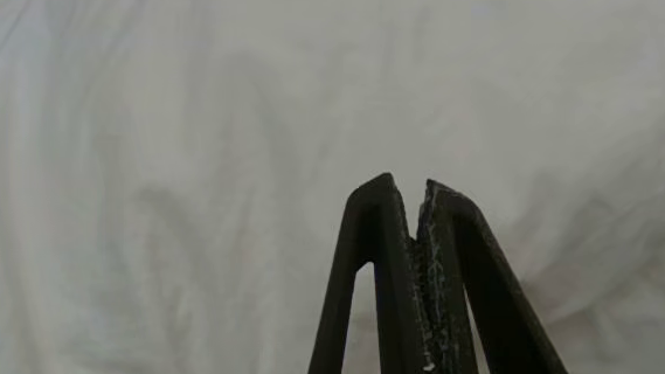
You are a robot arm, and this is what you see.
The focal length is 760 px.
Q: Can you measure the spot at pixel [0, 300] to the duvet seen at [312, 49]? [centimetres] Number only.
A: 15.3
Q: Estimate how far the spot at pixel [528, 223] lies from the spot at pixel [200, 234] in the physical scene. [centimetres] Number only.
A: 12.6
Q: the depth at the spot at pixel [629, 285]? [centimetres] Number only.
A: 34.1
Q: Please compute the straight-line distance between the spot at pixel [249, 267] and the spot at pixel [629, 285]. [centimetres] Number only.
A: 17.7
